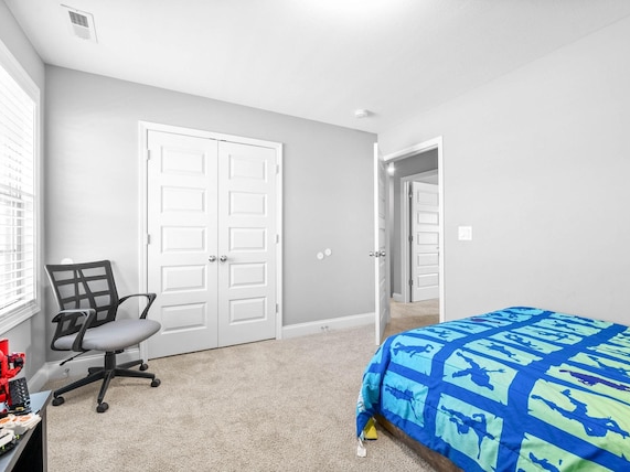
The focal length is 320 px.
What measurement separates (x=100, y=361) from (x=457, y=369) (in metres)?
2.83

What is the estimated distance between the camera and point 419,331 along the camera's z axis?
1.89 m

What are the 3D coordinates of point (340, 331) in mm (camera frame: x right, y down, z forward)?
(298, 1144, 3888)

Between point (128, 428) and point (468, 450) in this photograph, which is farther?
point (128, 428)

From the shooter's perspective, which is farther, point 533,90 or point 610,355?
point 533,90

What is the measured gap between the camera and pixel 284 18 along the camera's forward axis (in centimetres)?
204

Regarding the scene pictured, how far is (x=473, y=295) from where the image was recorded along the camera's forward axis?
3023mm

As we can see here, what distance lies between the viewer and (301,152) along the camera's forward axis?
12.4 ft

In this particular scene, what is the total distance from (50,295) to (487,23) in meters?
3.75

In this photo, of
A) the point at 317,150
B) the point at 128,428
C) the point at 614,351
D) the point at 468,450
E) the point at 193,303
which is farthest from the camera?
the point at 317,150

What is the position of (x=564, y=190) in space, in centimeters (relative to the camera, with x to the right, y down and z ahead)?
(182, -34, 242)

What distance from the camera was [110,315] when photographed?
8.60ft

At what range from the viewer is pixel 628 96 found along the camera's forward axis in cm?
211

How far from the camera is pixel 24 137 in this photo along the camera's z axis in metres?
2.26

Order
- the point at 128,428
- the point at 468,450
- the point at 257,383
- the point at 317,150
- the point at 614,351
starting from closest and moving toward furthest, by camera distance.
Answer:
the point at 468,450
the point at 614,351
the point at 128,428
the point at 257,383
the point at 317,150

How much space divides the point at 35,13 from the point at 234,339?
9.77ft

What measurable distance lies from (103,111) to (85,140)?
30 cm

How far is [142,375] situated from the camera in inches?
93.6

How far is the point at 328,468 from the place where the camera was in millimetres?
1590

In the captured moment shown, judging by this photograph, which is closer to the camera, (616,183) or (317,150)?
(616,183)

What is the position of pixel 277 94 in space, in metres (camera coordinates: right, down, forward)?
(-0.37, -1.38, 3.13)

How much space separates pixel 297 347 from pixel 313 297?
2.29 ft

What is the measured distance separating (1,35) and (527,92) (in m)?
3.62
